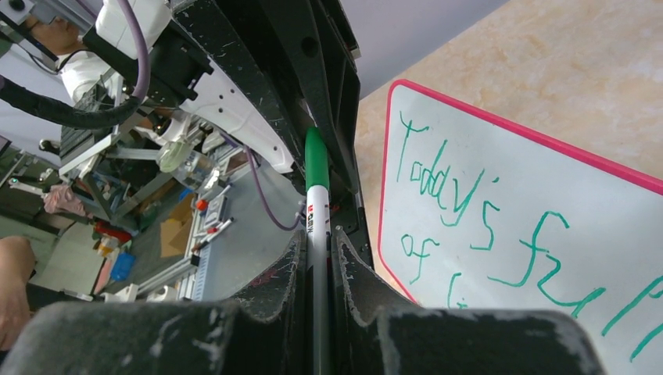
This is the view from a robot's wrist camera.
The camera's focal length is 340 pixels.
How do the surface at (473, 135) and the surface at (318, 126) compare, which is closer to the camera? surface at (318, 126)
Need the farther of the surface at (136, 169) and the surface at (306, 164) from the camera. surface at (136, 169)
Estimate, in the real 3D scene, the distance from the surface at (136, 264) to the surface at (611, 335). [millimeters] A rough figure will do. 3656
Roughly how much farther back than the surface at (493, 134) is the surface at (136, 264)? [millimeters] A rough figure will do. 2920
Give me the depth of the surface at (611, 335). [millimeters] A rough figure will do. 219
